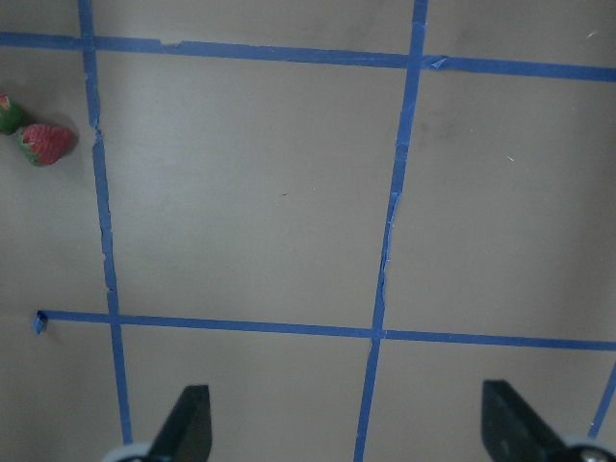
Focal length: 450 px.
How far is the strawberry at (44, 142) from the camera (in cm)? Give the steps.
Physical span ≈ 3.6 cm
Opposite edges: (25, 152), (69, 130)
Span in the image = √((69 - 25)² + (152 - 130)²) = 49 px
Distance from the camera = focal length × physical span / span in the image = 450 × 3.6 / 49 = 33.1 cm
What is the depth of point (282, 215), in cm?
37.8
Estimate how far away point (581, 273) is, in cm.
39.5
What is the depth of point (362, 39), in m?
0.33
